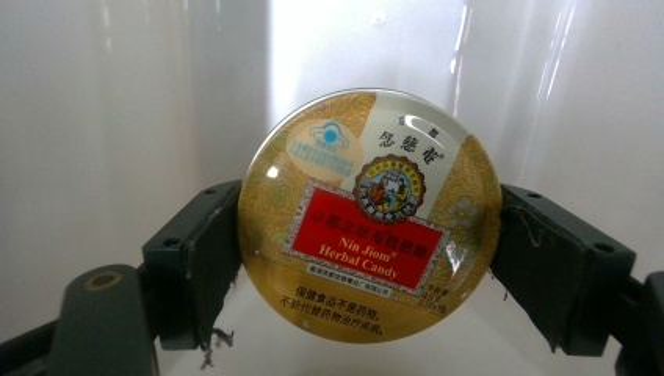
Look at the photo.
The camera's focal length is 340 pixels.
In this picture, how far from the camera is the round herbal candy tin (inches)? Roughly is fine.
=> 3in
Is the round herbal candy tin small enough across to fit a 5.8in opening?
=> Yes
